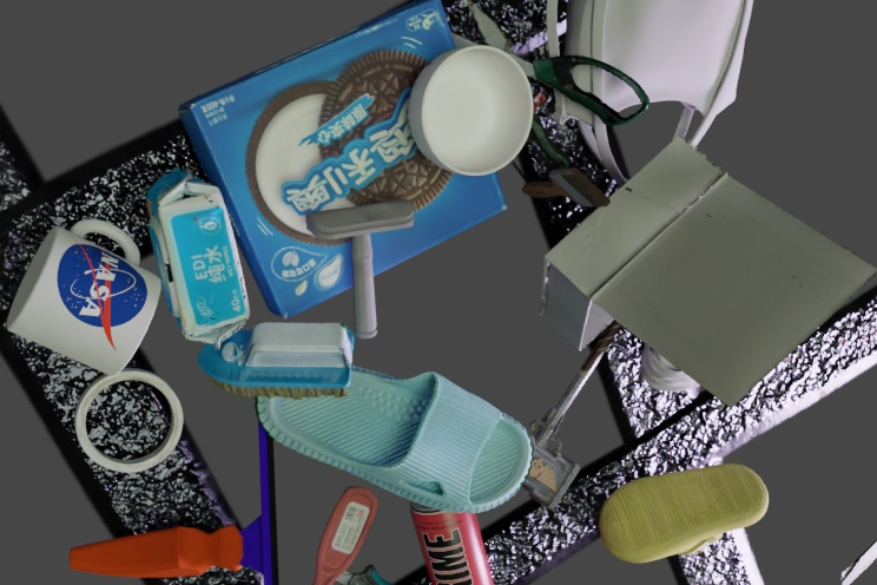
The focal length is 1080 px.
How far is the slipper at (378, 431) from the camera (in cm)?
99.7
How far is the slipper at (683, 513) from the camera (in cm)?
118.2
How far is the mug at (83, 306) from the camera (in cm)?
88.0
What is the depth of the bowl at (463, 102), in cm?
90.7
